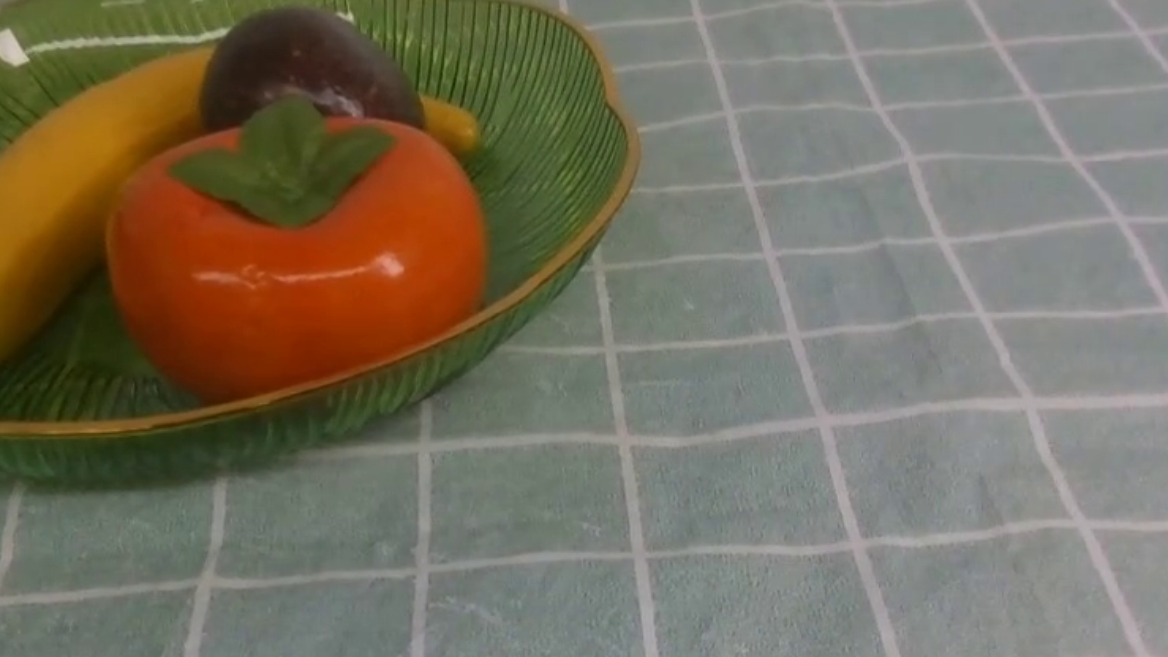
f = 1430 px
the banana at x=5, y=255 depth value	14.5 inches.
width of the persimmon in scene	3.4 inches.
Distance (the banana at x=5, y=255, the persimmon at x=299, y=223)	3.8 inches.
